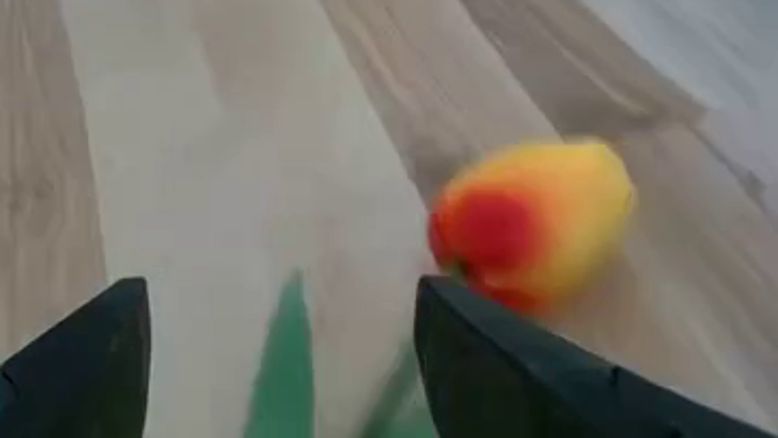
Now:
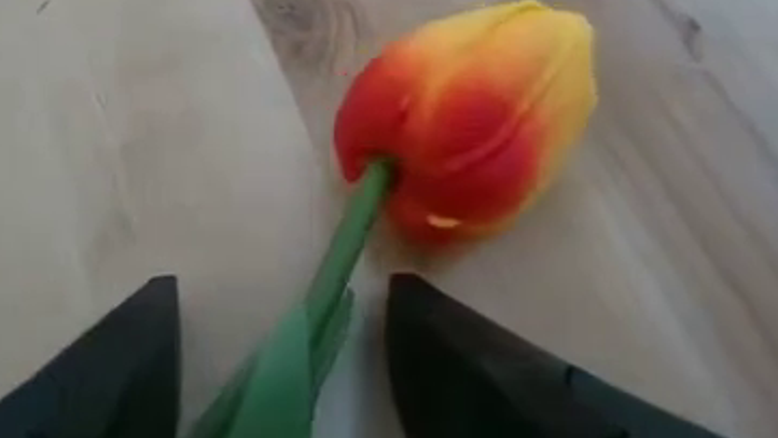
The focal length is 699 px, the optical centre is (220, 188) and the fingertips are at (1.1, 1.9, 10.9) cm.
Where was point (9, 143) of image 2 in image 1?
[238, 267]
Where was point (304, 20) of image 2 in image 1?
[444, 180]
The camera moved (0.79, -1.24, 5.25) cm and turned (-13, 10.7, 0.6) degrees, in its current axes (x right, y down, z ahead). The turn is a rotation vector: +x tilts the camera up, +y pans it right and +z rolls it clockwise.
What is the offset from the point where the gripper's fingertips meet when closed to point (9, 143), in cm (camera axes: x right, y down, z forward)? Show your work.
In image 1: (238, 267)
Lens distortion: small
With the camera's turn undone = (238, 267) rotated by (13, -10.7, -0.6) degrees = (106, 108)
Parallax in x = 106 - 9 = 97 px
Pixels from centre = 106 - 220 = -114 px
Depth = (focal length * move right - pixels from centre * move ahead) / parallax = (699 * 0.79 - (-114) * 5.25) / 97 = (552.21 - (-598.5)) / 97 = 1150.71 / 97 = 11.9 cm
Right of the camera = (x - centre x) * depth / focal length = (9 - 220) * 11.9 / 699 = -3.6 cm
Down from the camera = (y - centre y) * depth / focal length = (143 - 188) * 11.9 / 699 = -0.8 cm
Offset = (right, down, depth) - fingertips = (-3.6, -0.8, 11.9) - (1.1, 1.9, 10.9) = (-4.7, -2.7, 1.0) cm
If I closed now, would that point be between the fingertips? no
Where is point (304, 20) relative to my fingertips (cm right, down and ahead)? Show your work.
In image 1: (444, 180)
Lens distortion: small
With the camera's turn undone = (444, 180) rotated by (13, -10.7, -0.6) degrees = (310, 20)
Parallax in x = 310 - 304 = 6 px, too small to triangulate
Depth ≈ 12.7 cm
Right of the camera = (x - centre x) * depth / focal length = (304 - 220) * 12.7 / 699 = 1.5 cm
Down from the camera = (y - centre y) * depth / focal length = (20 - 188) * 12.7 / 699 = -3.1 cm
Offset = (right, down, depth) - fingertips = (1.5, -3.1, 12.7) - (1.1, 1.9, 10.9) = (0.4, -5.0, 1.8) cm
If I closed now, would that point be between the fingertips? no
